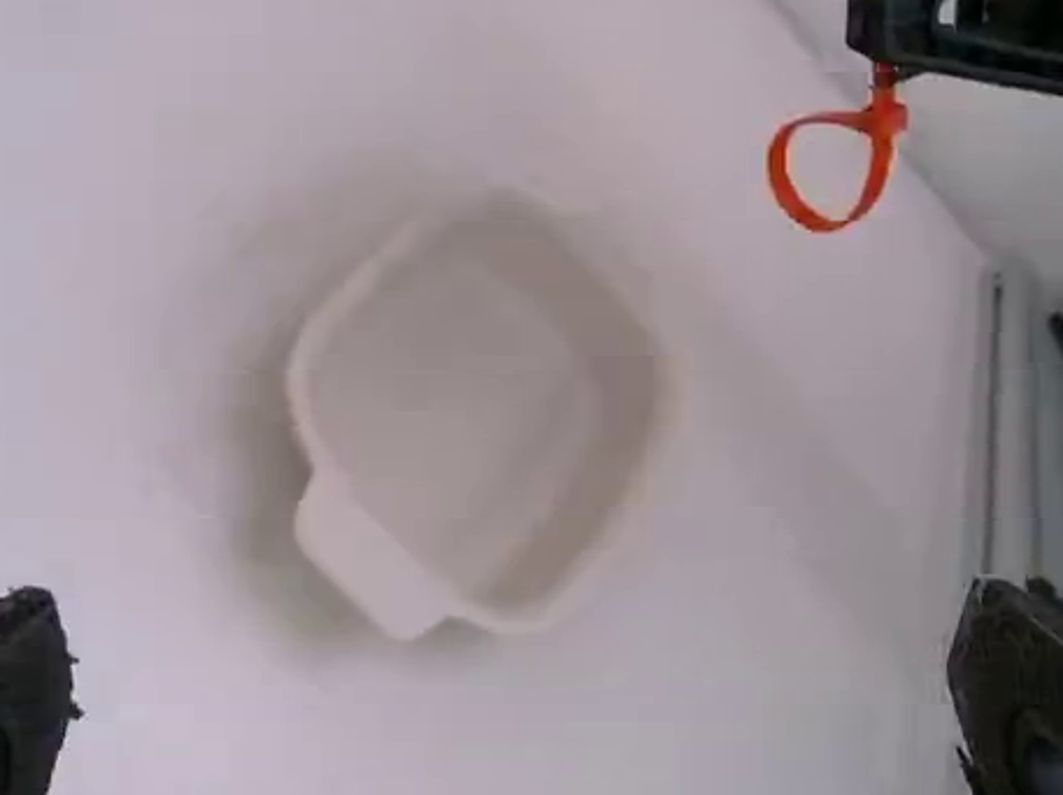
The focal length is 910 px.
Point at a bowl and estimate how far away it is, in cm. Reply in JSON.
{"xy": [296, 412], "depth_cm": 29.8}
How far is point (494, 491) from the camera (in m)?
0.378
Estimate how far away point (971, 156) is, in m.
0.874
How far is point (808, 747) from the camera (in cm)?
42.4
